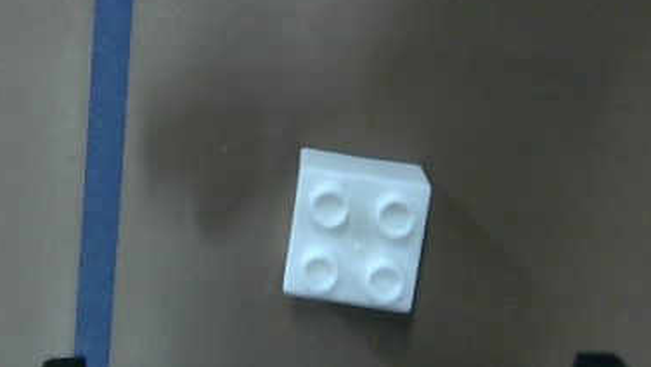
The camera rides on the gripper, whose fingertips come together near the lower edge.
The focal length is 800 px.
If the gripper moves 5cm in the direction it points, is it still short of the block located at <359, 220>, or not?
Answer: Nope.
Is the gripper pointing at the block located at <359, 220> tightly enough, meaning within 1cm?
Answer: Nope.
